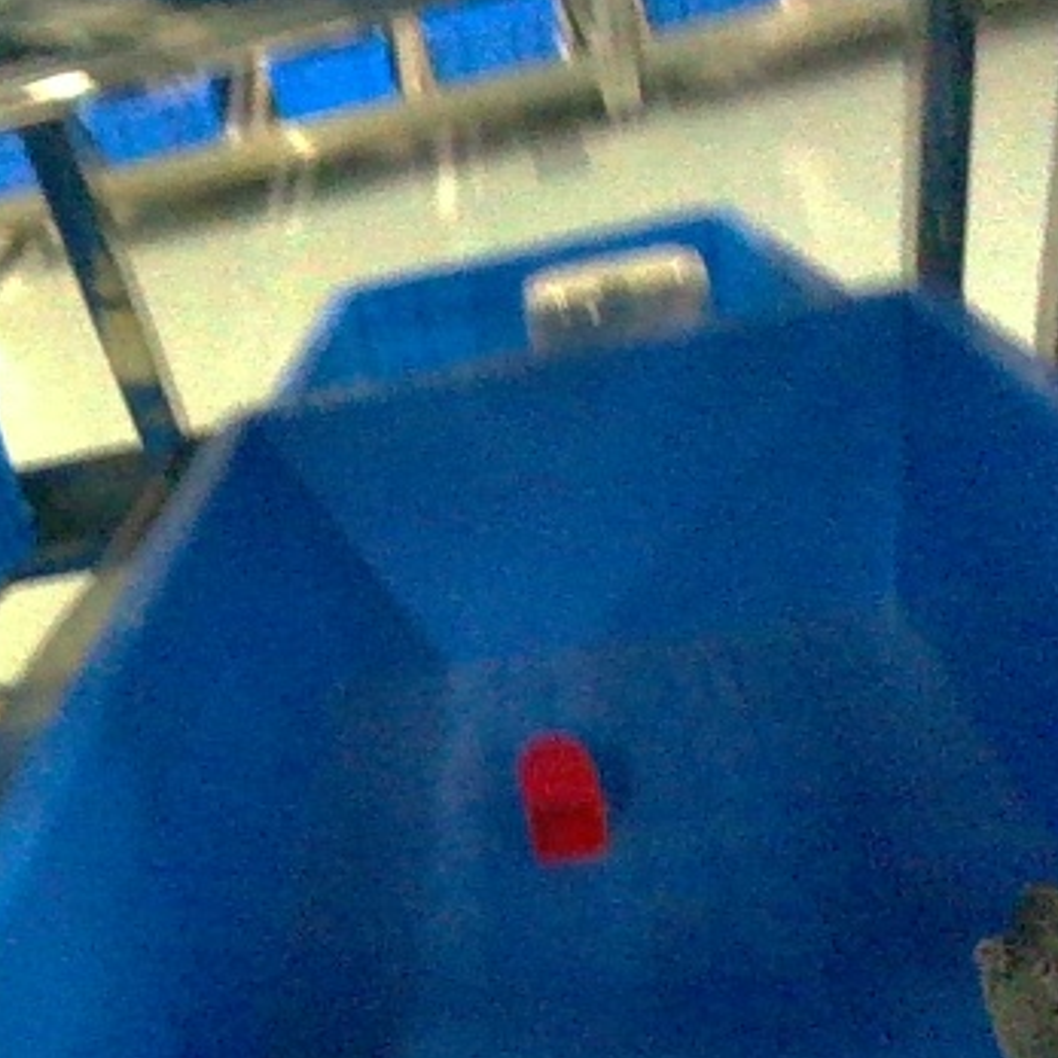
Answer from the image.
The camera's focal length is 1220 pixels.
(1) Would a ruler show the red block located at column 565, row 797 as wider than 1 cm?
Solution: yes
(2) how long is the thing, the red block located at column 565, row 797
Solution: 5.8 cm
(3) How far away does the red block located at column 565, row 797 sit from the point where this was shot?
Solution: 52.2 cm
